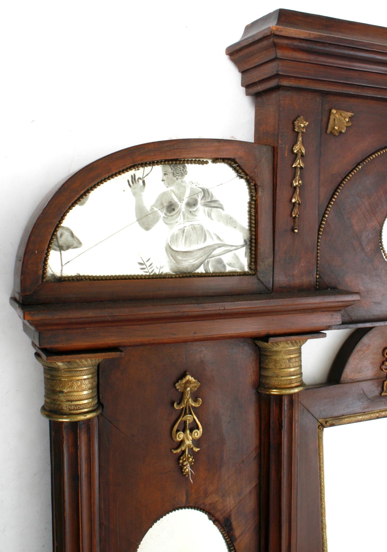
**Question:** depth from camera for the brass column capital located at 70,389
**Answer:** 1.023 metres

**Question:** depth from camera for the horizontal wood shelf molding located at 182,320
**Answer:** 1.053 metres

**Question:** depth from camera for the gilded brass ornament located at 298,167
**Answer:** 1.139 metres

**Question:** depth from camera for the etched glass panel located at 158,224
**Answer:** 1.074 metres

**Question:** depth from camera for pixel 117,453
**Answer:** 1.097 metres

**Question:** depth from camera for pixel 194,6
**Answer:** 1.125 metres

